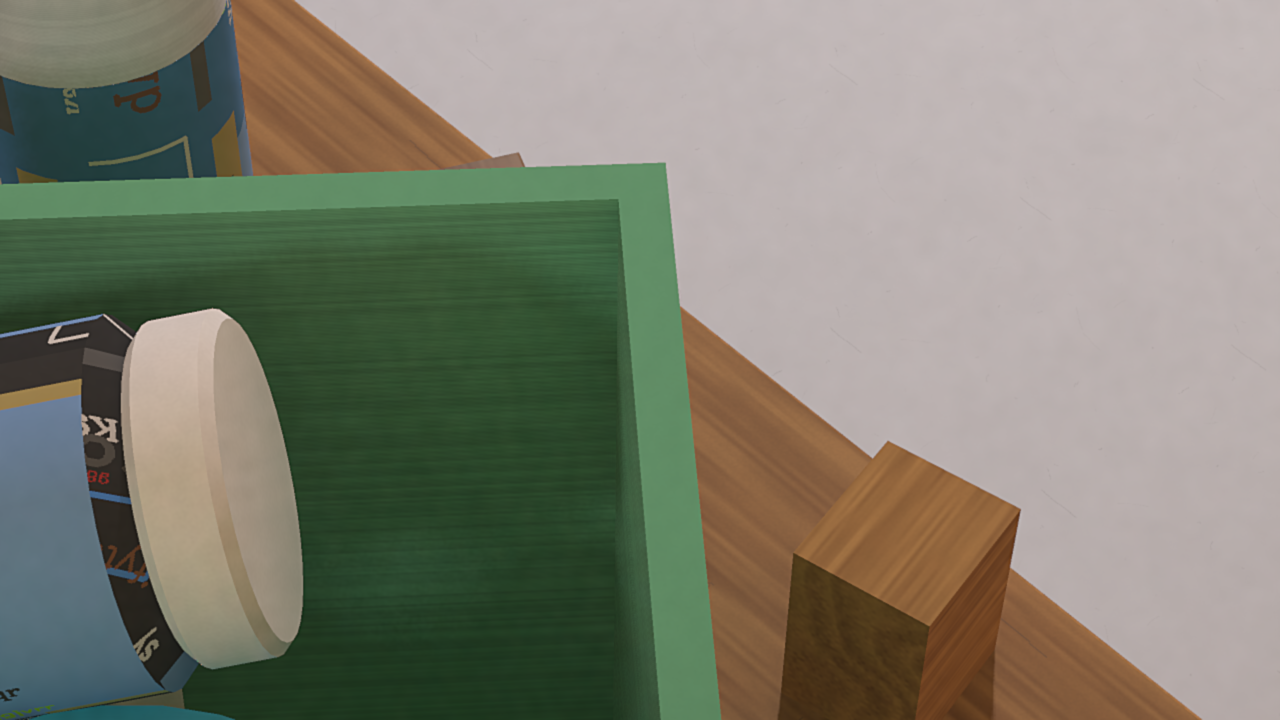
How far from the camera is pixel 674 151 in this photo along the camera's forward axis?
1.949m

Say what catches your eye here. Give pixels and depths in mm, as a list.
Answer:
- jar (139,511): 414 mm

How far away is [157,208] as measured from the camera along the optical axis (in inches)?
18.59

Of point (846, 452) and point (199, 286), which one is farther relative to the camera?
point (846, 452)

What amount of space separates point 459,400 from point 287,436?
3.5 centimetres

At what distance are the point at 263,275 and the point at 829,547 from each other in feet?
0.498

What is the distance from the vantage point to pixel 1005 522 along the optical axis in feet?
1.900

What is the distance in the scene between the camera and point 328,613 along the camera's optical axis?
1.834 feet

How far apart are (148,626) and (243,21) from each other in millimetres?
376

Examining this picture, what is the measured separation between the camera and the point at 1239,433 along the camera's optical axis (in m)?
1.771

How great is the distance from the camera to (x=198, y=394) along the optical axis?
0.417 meters

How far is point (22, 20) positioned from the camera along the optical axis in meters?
0.562

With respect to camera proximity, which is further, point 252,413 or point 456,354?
point 456,354

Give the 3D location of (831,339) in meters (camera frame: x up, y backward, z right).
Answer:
(0.014, -1.824, 0.131)

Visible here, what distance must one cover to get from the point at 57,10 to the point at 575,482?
14.9 centimetres

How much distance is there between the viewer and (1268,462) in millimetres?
1754

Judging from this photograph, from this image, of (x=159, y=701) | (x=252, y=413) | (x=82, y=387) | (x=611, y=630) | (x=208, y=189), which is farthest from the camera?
(x=611, y=630)

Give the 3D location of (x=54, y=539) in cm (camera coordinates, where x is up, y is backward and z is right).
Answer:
(-2.8, -41.1, -9.0)
